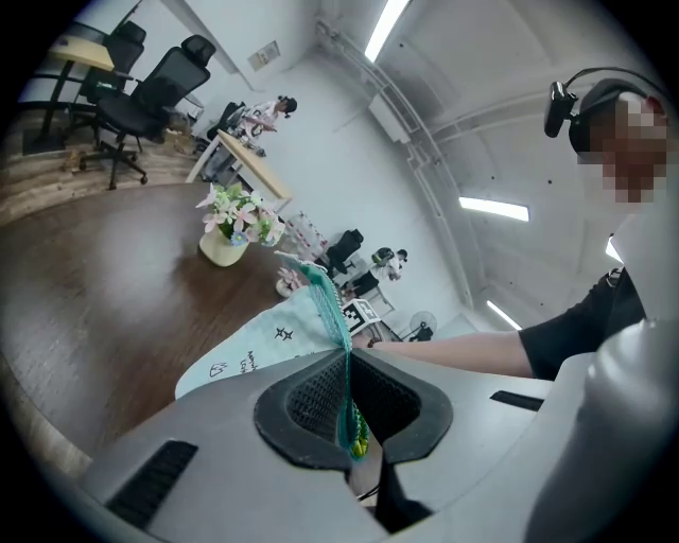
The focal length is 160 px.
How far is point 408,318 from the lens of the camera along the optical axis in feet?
16.74

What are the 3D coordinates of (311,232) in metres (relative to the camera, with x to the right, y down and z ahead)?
(-0.694, -0.797, 3.130)

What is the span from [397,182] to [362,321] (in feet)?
12.40

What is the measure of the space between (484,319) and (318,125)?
7.42 metres

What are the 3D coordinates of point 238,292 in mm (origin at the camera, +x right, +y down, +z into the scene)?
(-263, 49, 348)

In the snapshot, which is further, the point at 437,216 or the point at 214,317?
the point at 437,216

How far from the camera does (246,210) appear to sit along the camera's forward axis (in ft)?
0.98

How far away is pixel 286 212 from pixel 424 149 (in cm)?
312.9

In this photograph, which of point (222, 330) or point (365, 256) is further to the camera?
point (365, 256)

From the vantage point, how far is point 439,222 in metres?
3.45

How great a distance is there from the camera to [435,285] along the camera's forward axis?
466.8cm

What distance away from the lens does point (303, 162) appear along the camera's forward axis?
2.83 metres

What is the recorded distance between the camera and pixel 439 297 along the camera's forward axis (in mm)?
4920

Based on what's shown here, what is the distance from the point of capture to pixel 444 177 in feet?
9.55

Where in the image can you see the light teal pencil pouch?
[278, 337]

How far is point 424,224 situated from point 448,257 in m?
1.40

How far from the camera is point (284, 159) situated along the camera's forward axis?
274.0 centimetres
